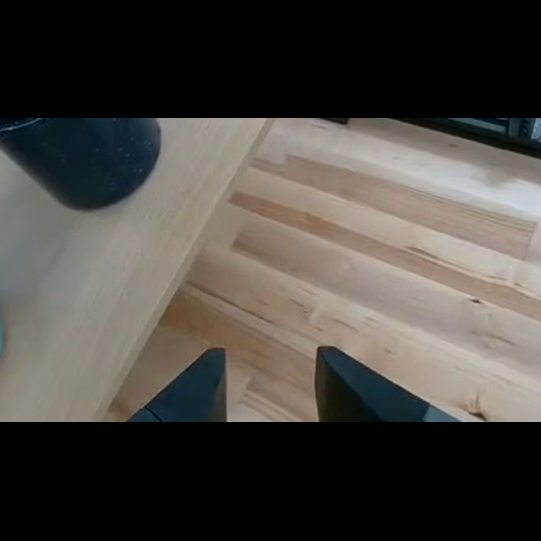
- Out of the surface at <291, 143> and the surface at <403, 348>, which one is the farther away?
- the surface at <291, 143>
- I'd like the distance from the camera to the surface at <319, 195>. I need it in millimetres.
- 452 millimeters
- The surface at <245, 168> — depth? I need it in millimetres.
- 305 millimeters
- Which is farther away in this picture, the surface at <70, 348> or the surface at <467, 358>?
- the surface at <467, 358>
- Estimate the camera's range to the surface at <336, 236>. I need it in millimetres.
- 433 millimeters
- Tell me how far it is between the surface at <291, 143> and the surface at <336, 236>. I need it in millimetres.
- 114 millimeters
